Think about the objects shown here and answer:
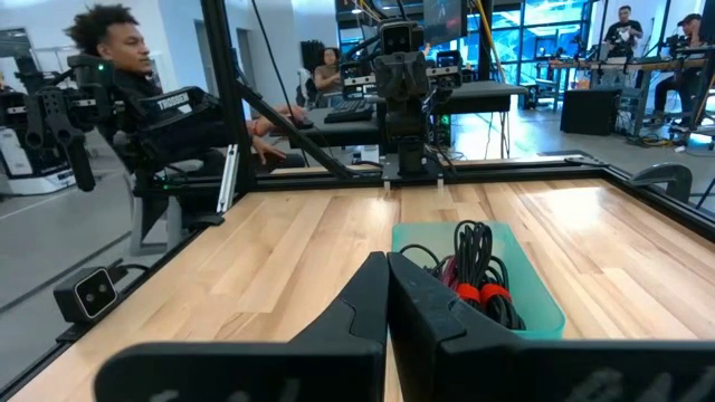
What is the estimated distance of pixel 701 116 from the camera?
12.524ft

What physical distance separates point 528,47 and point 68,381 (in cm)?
542.3

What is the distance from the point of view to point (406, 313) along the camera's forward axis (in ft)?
0.262

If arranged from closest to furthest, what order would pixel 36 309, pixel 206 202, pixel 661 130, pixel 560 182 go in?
pixel 560 182, pixel 206 202, pixel 36 309, pixel 661 130

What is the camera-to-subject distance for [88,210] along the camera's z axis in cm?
336.2

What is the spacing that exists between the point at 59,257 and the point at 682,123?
19.774ft

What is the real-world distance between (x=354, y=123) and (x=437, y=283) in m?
1.116

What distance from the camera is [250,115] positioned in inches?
33.32

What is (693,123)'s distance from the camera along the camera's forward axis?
12.546ft

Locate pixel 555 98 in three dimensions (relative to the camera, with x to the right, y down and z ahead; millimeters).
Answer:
(2821, -1486, 5066)

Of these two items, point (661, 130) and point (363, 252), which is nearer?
point (363, 252)

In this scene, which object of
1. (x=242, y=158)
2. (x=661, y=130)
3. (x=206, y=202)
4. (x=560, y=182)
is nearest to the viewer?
(x=560, y=182)

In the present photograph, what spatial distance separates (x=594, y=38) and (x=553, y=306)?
216.61 inches

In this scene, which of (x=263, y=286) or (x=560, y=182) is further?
(x=560, y=182)

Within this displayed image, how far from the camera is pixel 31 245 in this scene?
8.936 feet

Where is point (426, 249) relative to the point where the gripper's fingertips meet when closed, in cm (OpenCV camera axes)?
(6.7, 3.2, 29.3)

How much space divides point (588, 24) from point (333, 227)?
5359mm

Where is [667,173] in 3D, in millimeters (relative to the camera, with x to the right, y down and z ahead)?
(516, -50, 592)

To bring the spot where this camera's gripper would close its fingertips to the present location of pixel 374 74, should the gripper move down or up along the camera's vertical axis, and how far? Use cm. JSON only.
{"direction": "up", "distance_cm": 21.7}

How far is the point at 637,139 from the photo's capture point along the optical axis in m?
4.107

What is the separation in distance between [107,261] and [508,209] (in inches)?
103.05

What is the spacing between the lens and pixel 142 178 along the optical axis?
2.708 ft

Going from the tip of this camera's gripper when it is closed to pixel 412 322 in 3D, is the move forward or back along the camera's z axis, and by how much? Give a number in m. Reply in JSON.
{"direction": "back", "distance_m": 0.035}

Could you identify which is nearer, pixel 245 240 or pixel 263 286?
pixel 263 286

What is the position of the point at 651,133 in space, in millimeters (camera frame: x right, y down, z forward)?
(3465, -827, 4187)

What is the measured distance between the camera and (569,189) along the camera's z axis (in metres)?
0.658

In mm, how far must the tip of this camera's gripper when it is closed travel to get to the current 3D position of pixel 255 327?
306
